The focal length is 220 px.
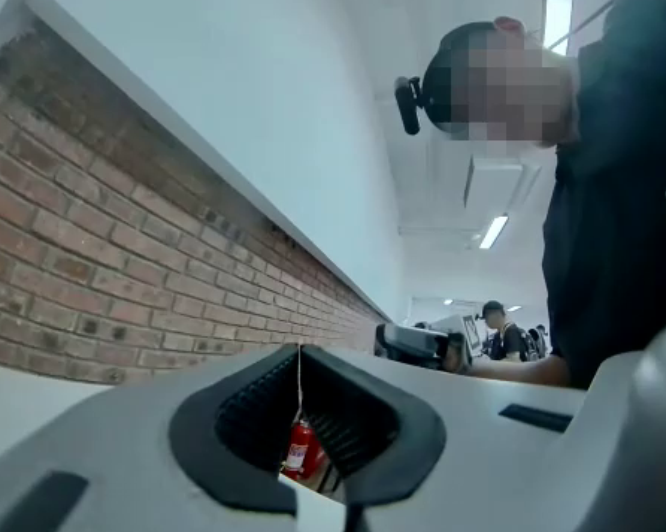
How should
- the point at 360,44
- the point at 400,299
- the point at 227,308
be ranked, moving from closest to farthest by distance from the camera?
1. the point at 227,308
2. the point at 360,44
3. the point at 400,299

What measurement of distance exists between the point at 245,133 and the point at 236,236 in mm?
363

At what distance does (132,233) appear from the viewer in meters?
0.417

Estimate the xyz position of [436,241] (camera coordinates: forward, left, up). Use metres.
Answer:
(4.109, -1.948, 0.427)

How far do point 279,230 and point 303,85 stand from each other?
0.647 m

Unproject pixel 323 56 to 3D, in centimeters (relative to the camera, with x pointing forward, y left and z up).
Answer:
(87.6, 1.1, 107.8)

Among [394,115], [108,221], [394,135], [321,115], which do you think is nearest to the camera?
[108,221]

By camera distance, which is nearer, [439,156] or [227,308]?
[227,308]

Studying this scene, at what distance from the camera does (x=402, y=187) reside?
10.095 ft

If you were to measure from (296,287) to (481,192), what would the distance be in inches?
94.40

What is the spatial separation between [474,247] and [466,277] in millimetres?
796

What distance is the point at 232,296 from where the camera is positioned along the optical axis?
77.1 centimetres

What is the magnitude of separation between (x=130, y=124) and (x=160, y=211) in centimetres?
24.0

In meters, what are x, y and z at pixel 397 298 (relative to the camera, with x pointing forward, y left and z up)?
(4.283, -1.226, -0.613)

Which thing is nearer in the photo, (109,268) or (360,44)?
(109,268)

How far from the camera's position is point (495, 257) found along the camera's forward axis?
4.226 m

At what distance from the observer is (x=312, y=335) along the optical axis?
1436mm

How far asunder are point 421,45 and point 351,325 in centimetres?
253.1

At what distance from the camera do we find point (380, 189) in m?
2.199

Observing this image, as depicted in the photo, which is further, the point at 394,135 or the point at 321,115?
the point at 394,135

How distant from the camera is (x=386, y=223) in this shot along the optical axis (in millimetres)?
2617

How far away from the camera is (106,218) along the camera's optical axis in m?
0.352

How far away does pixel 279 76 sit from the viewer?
0.616 m
